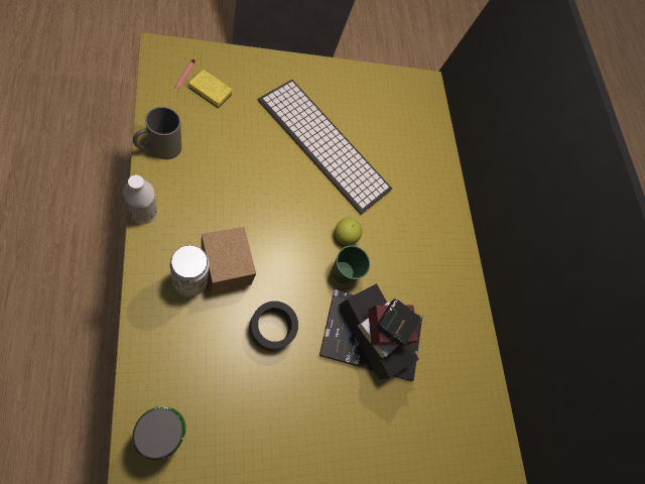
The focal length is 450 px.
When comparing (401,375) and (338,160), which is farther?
(338,160)

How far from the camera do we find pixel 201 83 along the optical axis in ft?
3.927

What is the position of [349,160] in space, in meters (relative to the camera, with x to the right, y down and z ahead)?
(0.074, -0.226, 1.243)

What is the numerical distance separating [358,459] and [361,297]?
35.6 centimetres

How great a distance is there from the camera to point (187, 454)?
0.911 m

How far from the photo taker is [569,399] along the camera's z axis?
95.3cm

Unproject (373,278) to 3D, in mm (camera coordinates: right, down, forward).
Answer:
(132, 95, 1156)

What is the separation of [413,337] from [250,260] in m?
0.391

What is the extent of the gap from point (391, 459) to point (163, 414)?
0.525 metres

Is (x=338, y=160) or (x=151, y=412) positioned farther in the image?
(x=338, y=160)

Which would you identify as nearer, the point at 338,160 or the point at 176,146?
the point at 176,146

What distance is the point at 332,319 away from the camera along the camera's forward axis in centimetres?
107.2

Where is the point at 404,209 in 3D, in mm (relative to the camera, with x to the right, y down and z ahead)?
(231, -92, 1256)

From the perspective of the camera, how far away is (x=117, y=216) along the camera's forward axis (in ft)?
6.303

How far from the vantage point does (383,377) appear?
1.019m

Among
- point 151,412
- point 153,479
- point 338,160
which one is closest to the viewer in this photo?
point 151,412

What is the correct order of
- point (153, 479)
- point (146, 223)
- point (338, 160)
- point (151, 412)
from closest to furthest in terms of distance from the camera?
point (151, 412) → point (153, 479) → point (146, 223) → point (338, 160)

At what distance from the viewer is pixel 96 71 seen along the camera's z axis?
2.134m

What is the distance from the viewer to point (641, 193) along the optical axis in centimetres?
82.1

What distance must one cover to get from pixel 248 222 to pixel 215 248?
0.544ft

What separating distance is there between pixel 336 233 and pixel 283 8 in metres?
1.437

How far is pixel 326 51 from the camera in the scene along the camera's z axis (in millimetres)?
2356

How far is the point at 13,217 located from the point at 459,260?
173.9 cm
